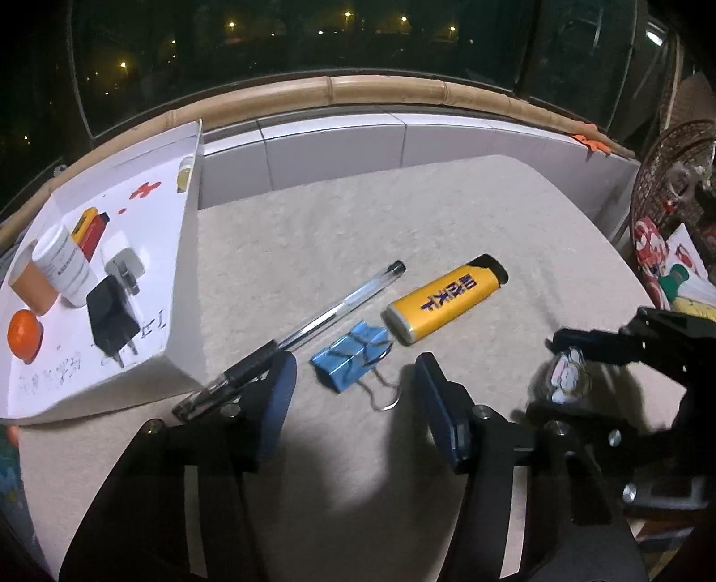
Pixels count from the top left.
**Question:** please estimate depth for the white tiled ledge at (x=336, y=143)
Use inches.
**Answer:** 12.8 inches

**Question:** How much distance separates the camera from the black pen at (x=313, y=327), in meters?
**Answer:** 0.140 meters

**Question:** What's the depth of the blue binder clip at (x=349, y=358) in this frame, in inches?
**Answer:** 4.7 inches

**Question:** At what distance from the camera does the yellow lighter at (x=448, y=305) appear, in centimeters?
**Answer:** 13.7 centimeters

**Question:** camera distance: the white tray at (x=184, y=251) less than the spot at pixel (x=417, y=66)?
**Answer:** Yes

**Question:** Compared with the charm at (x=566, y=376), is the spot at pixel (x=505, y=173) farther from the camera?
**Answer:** Yes

